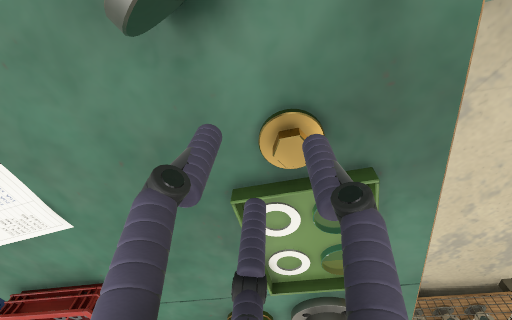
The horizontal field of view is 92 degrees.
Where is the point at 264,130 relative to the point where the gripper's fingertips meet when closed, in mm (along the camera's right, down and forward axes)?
(6, -35, 93)

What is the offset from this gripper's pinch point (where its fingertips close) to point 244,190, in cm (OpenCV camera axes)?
(-1.4, 2.5, 14.0)

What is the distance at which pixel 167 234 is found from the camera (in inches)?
2.78

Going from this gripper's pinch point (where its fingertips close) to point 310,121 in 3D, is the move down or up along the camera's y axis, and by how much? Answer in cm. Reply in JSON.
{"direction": "up", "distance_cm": 4.2}

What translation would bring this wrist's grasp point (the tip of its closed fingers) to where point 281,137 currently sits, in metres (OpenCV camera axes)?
(0.020, -0.028, 0.082)

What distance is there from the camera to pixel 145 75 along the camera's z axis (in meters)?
0.21

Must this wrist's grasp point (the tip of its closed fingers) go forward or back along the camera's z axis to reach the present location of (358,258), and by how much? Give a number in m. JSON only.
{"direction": "back", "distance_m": 0.063}

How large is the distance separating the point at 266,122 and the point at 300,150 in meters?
0.04

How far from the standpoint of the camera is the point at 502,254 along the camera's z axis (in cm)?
155.3

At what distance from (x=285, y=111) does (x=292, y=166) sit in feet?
0.17

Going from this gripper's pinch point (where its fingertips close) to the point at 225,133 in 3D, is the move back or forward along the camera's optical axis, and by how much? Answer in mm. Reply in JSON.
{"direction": "forward", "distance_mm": 108}

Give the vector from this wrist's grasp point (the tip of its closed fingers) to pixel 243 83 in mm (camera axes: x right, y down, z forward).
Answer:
(-12, -74, 79)

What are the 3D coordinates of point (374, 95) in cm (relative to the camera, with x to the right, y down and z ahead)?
(10.1, -5.5, 20.9)

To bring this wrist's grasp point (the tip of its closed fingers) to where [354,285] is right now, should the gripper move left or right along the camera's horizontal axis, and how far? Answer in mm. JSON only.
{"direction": "right", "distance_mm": 24}

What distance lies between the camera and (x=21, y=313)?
1.301ft

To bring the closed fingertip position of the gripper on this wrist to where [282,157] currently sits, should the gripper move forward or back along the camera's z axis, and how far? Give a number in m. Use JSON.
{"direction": "forward", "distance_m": 0.090}

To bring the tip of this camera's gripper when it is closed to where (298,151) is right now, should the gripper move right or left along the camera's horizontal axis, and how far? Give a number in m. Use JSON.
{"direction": "right", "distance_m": 0.036}

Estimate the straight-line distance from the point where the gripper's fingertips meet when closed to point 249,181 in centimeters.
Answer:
14.2

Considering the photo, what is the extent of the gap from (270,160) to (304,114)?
5.6 centimetres

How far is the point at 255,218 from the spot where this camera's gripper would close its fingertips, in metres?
0.03
